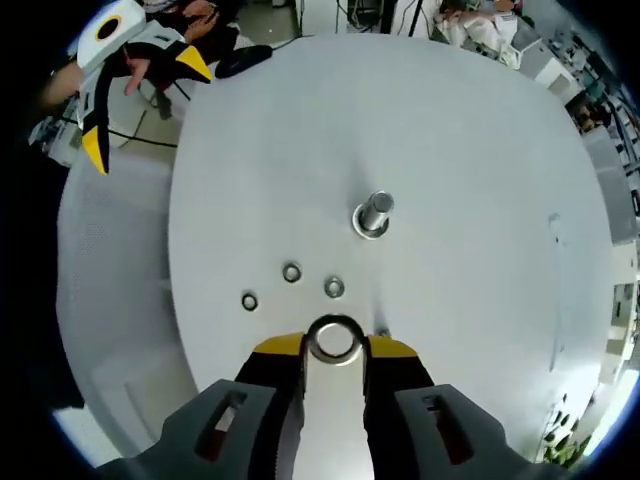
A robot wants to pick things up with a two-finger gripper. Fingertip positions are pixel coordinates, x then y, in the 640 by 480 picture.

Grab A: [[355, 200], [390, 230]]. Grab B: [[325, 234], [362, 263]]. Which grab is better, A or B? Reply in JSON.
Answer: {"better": "A", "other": "misses"}

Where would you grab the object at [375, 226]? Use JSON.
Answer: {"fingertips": [[353, 202], [393, 228]]}

